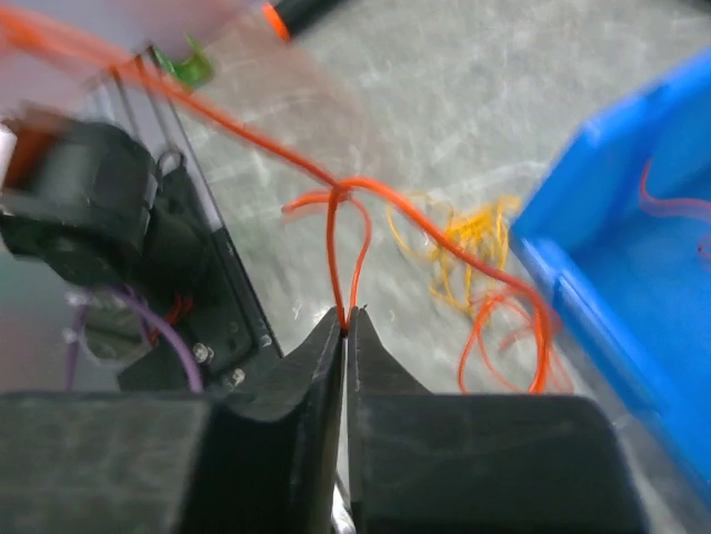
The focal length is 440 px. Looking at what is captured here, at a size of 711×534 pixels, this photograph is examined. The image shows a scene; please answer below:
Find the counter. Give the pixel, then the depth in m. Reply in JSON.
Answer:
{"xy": [444, 100], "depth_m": 0.349}

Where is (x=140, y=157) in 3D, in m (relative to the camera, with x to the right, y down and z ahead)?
(-0.137, -0.066, 0.265)

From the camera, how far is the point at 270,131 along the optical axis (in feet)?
1.29

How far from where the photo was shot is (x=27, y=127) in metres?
0.23

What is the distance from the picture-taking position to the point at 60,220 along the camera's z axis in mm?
224

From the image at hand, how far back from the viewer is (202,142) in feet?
1.36

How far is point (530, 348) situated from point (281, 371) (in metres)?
0.21

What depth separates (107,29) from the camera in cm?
46.0

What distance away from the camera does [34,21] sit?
1.402ft

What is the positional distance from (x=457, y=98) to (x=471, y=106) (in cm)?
1.4

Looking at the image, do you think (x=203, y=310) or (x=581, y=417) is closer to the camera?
(x=581, y=417)

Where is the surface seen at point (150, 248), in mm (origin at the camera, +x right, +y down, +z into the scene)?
(-142, -11, 288)

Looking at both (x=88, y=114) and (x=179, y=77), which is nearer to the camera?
(x=179, y=77)

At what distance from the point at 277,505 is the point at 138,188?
0.25 m

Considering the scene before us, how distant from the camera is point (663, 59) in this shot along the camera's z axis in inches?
12.04

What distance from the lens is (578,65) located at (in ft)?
1.06

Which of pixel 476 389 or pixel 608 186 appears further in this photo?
pixel 476 389
